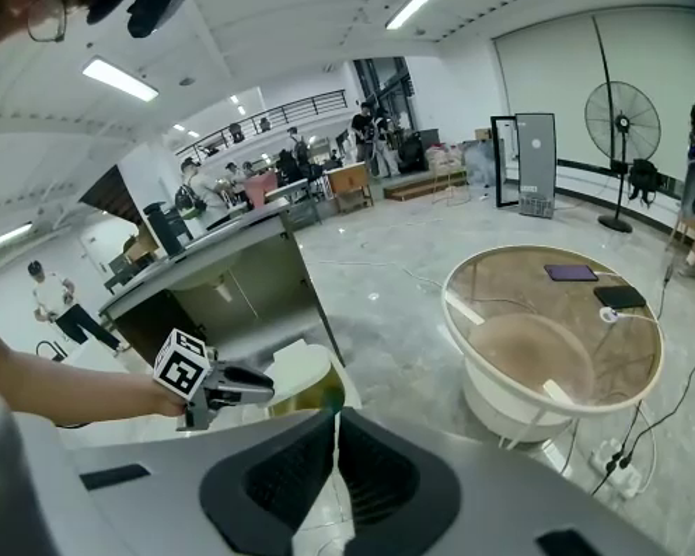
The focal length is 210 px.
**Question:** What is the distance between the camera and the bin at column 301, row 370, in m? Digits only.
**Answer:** 0.501

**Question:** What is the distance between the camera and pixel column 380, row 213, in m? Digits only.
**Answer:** 3.147

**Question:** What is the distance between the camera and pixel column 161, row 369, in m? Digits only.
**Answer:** 0.225

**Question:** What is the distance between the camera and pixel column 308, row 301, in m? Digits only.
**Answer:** 1.249

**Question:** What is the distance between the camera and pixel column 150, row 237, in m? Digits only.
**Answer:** 3.152

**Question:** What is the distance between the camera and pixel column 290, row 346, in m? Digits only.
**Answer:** 0.617

